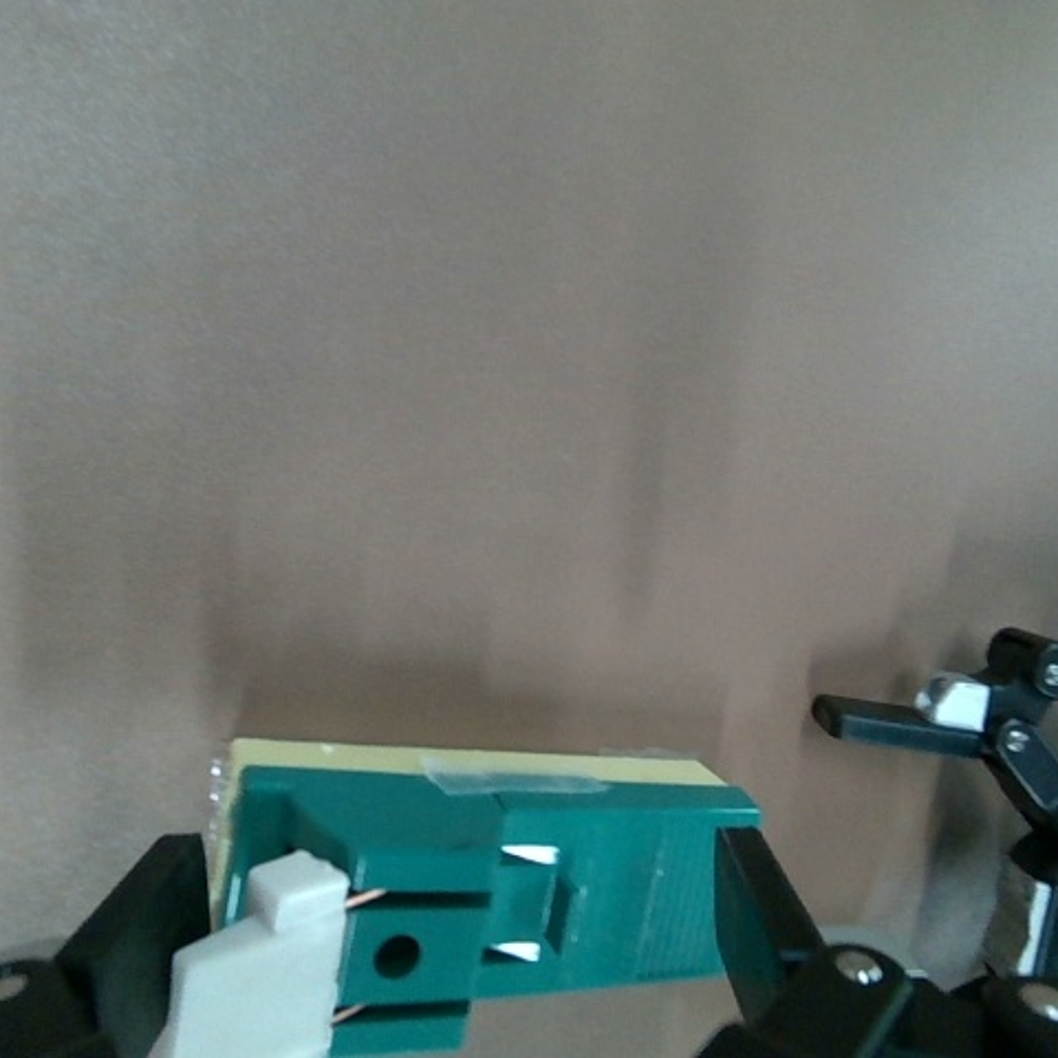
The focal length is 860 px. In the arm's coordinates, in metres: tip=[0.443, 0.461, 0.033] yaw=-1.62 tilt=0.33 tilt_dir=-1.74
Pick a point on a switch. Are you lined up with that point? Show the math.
Switch: at (516, 882)
Where the gripper would land: (464, 842)
Error right in the image ≈ 0.013 m
Error up in the image ≈ -0.013 m
Image right, in the arm's axes = (cos(yaw), sin(yaw)) = (cos(-1.62), sin(-1.62)) = (-0.049, -0.999)
Image up, in the arm's axes = (-sin(yaw), cos(yaw)) = (0.999, -0.049)
Move = error right * image right + error up * image up = 0.013 * (-0.049, -0.999) + (-0.013) * (0.999, -0.049) = (-0.014, -0.012) m
Target = tip + move = (0.443, 0.461) + (-0.014, -0.012) = (0.429, 0.449) m
Length of the move = sqrt((-0.014)^2 + (-0.012)^2) = 0.018 m
Lined up (within 0.02 m)? 0.018 < 0.02, so yes
